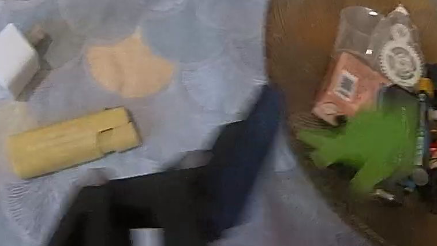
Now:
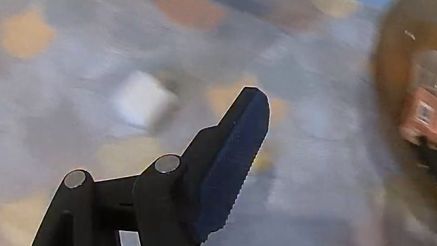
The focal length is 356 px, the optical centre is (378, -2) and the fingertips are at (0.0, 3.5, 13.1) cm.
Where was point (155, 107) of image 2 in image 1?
[22, 66]
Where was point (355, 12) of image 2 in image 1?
out of view
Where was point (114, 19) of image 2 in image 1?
out of view
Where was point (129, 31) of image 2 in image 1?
out of view
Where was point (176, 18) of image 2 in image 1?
out of view
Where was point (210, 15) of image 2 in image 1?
out of view
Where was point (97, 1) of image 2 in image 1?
out of view
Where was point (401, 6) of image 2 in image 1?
out of view
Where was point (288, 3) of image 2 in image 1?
out of view
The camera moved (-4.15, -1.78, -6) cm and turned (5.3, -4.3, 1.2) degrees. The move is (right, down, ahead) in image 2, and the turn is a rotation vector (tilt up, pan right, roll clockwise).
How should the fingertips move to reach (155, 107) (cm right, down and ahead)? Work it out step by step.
Same point in image 1: (22, 66)
Lens distortion: too large to triangulate
Estimated depth ≈ 18.1 cm
Right of the camera ≈ -13.8 cm
Down from the camera ≈ 6.8 cm
From the fingertips = (right, down, depth) - fingertips = (-13.8, 6.8, 18.1) - (0.0, 3.5, 13.1) = (-13.8, 3.3, 5.0) cm
Would the fingertips close on that exact spot? no
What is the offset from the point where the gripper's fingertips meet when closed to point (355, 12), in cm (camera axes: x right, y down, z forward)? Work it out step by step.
Same point in image 1: out of view, so can't triangulate
Estimated depth ≈ 35.7 cm
Right of the camera = (x - centre x) * depth / focal length = (355 - 378) * 35.7 / 356 = -2.3 cm
Down from the camera = (y - centre y) * depth / focal length = (12 - (-2)) * 35.7 / 356 = 1.4 cm
From the fingertips = (right, down, depth) - fingertips = (-2.3, 1.4, 35.7) - (0.0, 3.5, 13.1) = (-2.3, -2.1, 22.6) cm
Would the fingertips close on that exact spot? no
